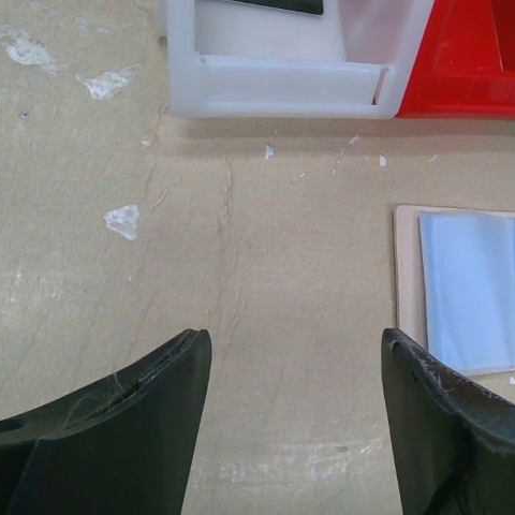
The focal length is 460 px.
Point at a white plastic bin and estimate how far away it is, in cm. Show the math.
Location: (265, 61)
Opposite edges: (168, 59), (414, 59)
Span in pixels = 414 - 168 = 246 px
Physical span: about 11.8 cm
Distance = focal length * physical span / span in pixels = 460 * 11.8 / 246 = 22.1 cm
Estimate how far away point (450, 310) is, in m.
0.274
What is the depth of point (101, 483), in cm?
7.3
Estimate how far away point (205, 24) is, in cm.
24.9
